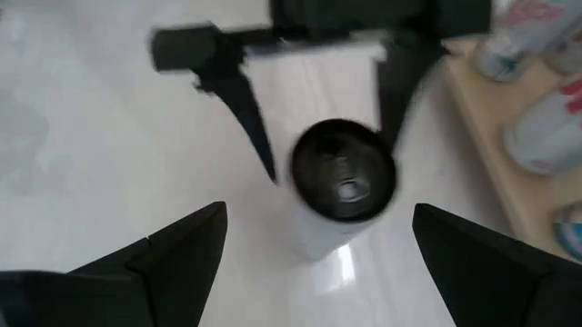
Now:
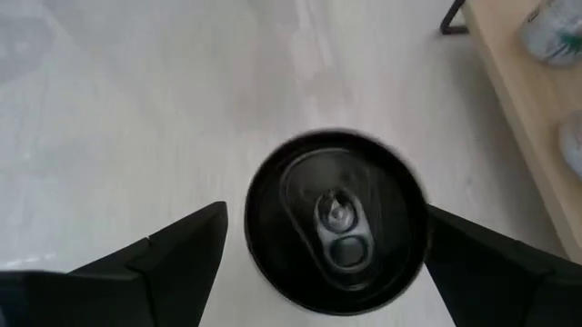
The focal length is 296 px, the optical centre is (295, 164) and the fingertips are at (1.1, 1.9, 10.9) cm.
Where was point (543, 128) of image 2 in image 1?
[492, 128]
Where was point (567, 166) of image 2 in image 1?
[509, 156]
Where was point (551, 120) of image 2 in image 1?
[498, 121]
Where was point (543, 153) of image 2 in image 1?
[492, 147]
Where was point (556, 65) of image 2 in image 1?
[501, 81]
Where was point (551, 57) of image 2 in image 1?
[497, 75]
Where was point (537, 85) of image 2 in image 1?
[488, 98]
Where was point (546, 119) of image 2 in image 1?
[494, 121]
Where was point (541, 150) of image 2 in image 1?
[490, 145]
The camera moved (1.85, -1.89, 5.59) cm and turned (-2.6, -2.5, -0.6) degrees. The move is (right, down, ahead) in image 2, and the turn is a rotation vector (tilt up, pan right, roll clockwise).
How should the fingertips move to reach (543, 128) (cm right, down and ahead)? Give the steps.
Match in image 1: (492, 128)
Lens distortion: small
Corrected for the turn = (492, 128) rotated by (2.6, 2.5, 0.6) degrees = (513, 115)
Disparity in x = 513 - 543 = -30 px
Pixels from centre = 513 - 295 = 218 px
Depth = (focal length * move right - pixels from centre * move ahead) / disparity = (296 * 1.85 - 218 * 5.59) / (-30) = (547.6 - 1218.62) / (-30) = -671.02 / (-30) = 22.4 cm
Right of the camera ≈ 19.0 cm
Down from the camera ≈ -2.8 cm
From the fingertips = (right, down, depth) - fingertips = (19.0, -2.8, 22.4) - (1.1, 1.9, 10.9) = (17.9, -4.7, 11.5) cm
Would the fingertips close on that exact spot? no
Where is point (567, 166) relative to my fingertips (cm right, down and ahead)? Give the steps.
Match in image 1: (509, 156)
Lens distortion: small
Corrected for the turn = (509, 156) rotated by (2.6, 2.5, 0.6) degrees = (530, 144)
Disparity in x = 530 - 567 = -37 px
Pixels from centre = 530 - 295 = 235 px
Depth = (focal length * move right - pixels from centre * move ahead) / disparity = (296 * 1.85 - 235 * 5.59) / (-37) = (547.6 - 1313.65) / (-37) = -766.05 / (-37) = 20.7 cm
Right of the camera ≈ 19.3 cm
Down from the camera ≈ 0.2 cm
From the fingertips = (right, down, depth) - fingertips = (19.3, 0.2, 20.7) - (1.1, 1.9, 10.9) = (18.2, -1.7, 9.8) cm
Would the fingertips close on that exact spot? no
